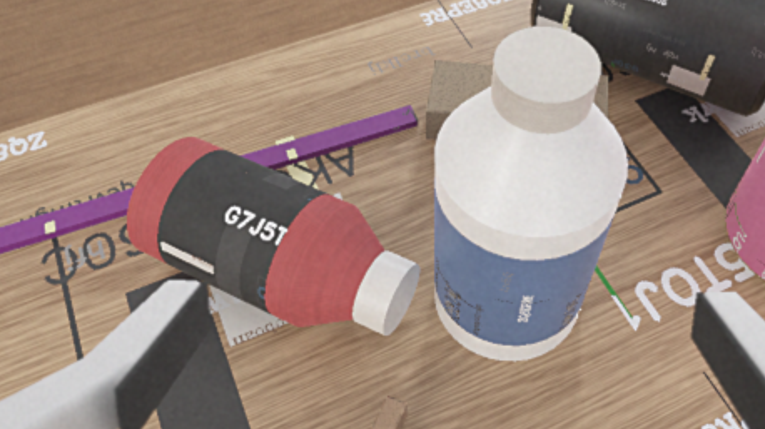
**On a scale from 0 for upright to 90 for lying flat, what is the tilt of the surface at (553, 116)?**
0 deg

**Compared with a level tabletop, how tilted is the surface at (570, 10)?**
74 deg

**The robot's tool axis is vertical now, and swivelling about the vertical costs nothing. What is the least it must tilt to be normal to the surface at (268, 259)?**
39 deg

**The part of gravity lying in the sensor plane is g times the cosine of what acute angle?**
56 deg

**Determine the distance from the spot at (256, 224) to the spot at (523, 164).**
11cm

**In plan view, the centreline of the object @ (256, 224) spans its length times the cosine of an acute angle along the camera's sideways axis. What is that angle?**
29 deg

